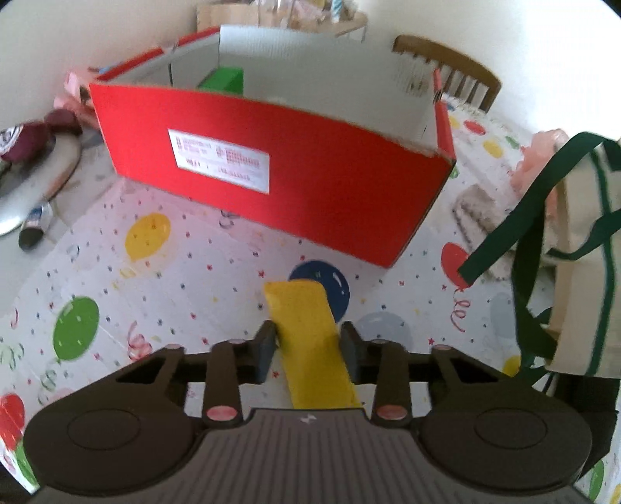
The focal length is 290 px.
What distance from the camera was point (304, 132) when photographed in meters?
0.143

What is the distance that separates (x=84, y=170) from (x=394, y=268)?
0.339 metres

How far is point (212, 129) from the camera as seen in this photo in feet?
0.526

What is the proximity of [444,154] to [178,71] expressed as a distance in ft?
0.956

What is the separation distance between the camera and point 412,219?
0.167 m

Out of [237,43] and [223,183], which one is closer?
[223,183]

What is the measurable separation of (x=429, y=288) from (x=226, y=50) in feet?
1.205

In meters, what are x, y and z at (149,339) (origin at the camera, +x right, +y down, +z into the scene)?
(-0.102, 0.052, 0.164)

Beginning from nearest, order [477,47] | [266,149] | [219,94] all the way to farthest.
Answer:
[219,94] < [266,149] < [477,47]

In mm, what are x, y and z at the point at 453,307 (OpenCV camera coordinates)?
(114, 38, 204)

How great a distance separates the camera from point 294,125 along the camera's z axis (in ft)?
0.464

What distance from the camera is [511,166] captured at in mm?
354

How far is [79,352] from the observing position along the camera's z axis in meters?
0.147

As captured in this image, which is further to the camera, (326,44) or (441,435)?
(326,44)

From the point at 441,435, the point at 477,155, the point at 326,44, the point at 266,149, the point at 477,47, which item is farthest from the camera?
the point at 477,47

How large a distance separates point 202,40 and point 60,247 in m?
0.275

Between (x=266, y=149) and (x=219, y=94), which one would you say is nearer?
(x=219, y=94)

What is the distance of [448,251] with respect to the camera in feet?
0.774

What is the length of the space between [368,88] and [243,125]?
8.48 inches

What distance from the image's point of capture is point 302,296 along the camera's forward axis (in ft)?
0.504

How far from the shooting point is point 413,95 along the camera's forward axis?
279 mm

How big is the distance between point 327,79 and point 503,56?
1040 millimetres

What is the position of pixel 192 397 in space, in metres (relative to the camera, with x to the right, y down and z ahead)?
(-0.067, 0.082, 0.147)
